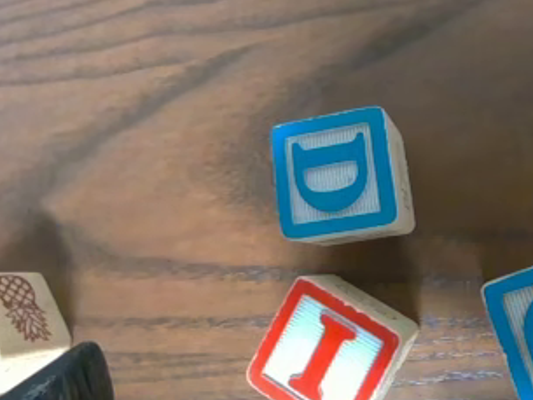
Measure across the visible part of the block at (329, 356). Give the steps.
Physical span ≈ 3.1 cm
Endpoints: (272, 323), (385, 389)
Span in pixels = √((385 - 272)² + (389 - 323)²) = 131 px
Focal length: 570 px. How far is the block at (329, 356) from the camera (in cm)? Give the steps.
Depth = focal length · physical span / span in pixels = 570 · 3.1 / 131 = 13.5 cm
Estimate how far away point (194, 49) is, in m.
0.196
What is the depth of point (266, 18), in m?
0.190
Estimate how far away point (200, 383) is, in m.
0.174
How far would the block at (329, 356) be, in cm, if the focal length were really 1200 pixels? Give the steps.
Depth = focal length · physical span / span in pixels = 1200 · 3.1 / 131 = 28.4 cm
